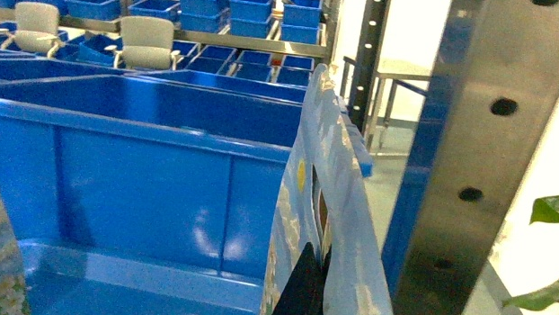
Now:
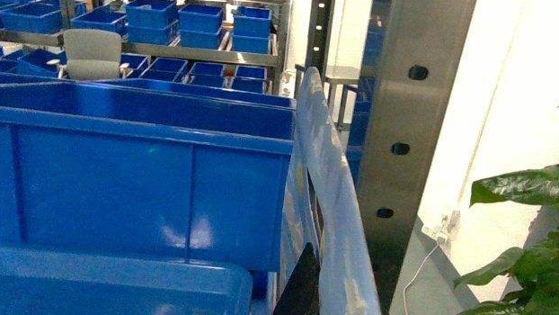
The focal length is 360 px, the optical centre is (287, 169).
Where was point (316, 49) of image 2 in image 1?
[369, 45]
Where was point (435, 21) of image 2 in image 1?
[534, 43]
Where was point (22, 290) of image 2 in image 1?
[58, 289]
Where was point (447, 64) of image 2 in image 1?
[543, 97]
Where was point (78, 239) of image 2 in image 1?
[114, 242]
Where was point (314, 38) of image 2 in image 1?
[367, 32]
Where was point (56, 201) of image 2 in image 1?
[94, 202]
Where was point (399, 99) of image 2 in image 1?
[475, 136]
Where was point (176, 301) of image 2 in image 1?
out of view
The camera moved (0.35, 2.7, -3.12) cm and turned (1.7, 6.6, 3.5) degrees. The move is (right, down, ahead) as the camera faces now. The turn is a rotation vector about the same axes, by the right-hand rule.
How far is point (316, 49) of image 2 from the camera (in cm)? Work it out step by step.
Match in image 1: (369, 45)
Lens distortion: small
Without the rotation = (369, 45) rotated by (-1.7, -6.6, -3.5) degrees = (319, 56)
Disparity in y = 56 - 49 = 7 px, too small to triangulate
Estimated depth ~ 83.8 cm
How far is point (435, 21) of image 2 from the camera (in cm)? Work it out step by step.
Match in image 1: (534, 43)
Lens distortion: small
Without the rotation = (534, 43) rotated by (-1.7, -6.6, -3.5) degrees = (468, 50)
Disparity in x = 468 - 435 = 33 px
Pixels from centre = 468 - 287 = 181 px
Depth = (focal length * move right - pixels from centre * move ahead) / disparity = (360 * 0.35 - 181 * (-3.12)) / 33 = (126 - (-564.72)) / 33 = 690.72 / 33 = 20.9 cm
